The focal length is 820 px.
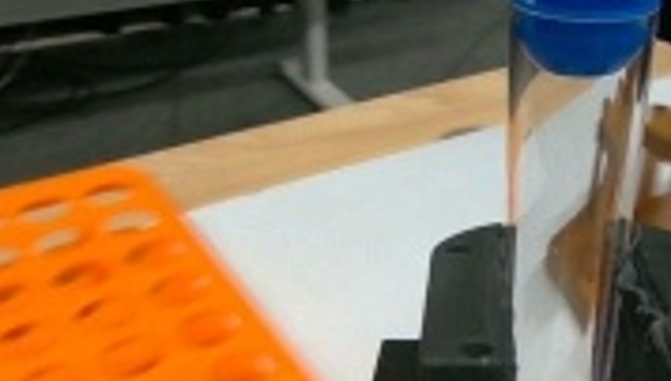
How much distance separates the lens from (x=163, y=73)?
6.799ft

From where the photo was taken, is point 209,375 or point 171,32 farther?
point 171,32

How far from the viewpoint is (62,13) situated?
5.610 ft

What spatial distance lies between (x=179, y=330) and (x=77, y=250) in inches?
2.23

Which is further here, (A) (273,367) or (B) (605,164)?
(A) (273,367)

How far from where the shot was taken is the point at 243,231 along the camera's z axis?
0.38 metres

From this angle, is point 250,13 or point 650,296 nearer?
point 650,296

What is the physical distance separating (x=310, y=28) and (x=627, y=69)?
1848 millimetres

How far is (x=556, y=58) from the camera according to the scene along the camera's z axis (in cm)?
6.4

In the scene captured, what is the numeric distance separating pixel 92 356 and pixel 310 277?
125 mm

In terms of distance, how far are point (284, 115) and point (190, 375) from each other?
5.487ft

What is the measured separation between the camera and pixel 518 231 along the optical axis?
0.07m

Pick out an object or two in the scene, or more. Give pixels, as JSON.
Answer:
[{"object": "clear test tube", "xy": [578, 269]}]

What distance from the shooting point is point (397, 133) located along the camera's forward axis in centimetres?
50.9

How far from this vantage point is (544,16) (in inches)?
2.46

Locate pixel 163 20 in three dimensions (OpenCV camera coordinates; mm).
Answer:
(-430, -434, 2292)

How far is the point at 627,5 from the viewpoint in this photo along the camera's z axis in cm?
6.2

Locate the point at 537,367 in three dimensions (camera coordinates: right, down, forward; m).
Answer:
(0.021, 0.018, 0.081)
